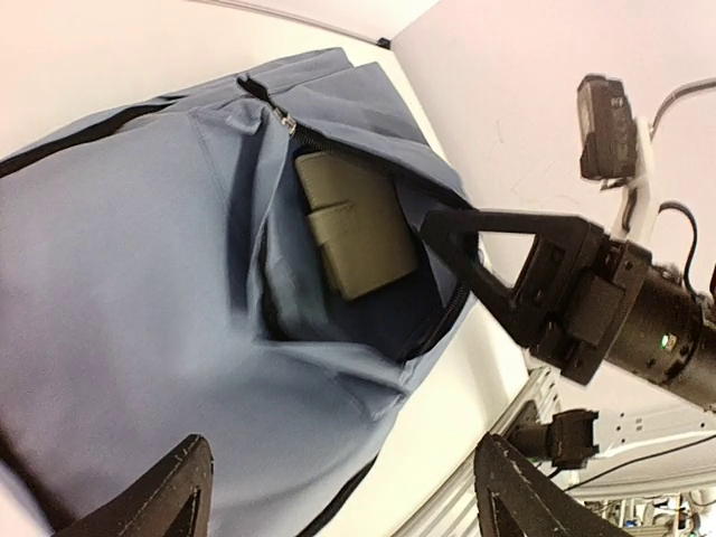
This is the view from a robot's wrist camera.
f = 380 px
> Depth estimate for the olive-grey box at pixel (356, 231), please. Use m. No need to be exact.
0.23m
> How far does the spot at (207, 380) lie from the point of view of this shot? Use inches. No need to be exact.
8in
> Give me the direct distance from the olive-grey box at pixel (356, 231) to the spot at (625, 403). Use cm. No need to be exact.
64cm
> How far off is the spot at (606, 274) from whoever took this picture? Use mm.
134mm
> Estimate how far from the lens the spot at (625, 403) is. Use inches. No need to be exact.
21in
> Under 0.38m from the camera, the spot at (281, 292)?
yep
